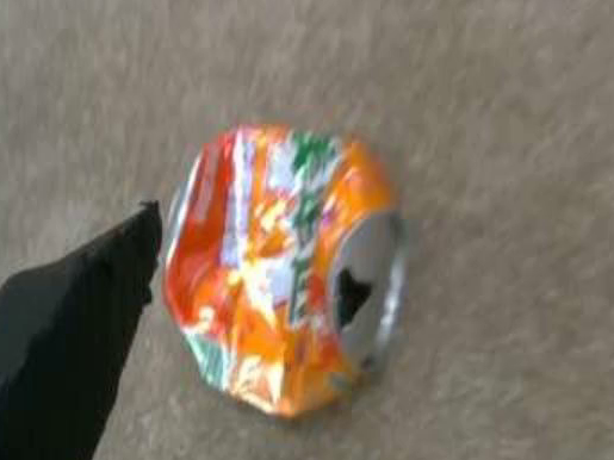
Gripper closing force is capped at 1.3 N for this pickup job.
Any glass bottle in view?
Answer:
No, no bottle here.
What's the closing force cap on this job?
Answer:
1.3 N
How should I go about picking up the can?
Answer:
Grip it gently across its crumpled sides and watch for sharp edges around the opening.
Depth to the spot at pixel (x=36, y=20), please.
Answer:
48.1 cm.
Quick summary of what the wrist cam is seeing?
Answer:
A crushed, mostly orange drink can lies on a rough grey-brown surface, with a dark gripper part at the left edge.
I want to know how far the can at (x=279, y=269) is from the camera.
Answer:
24.3 cm.
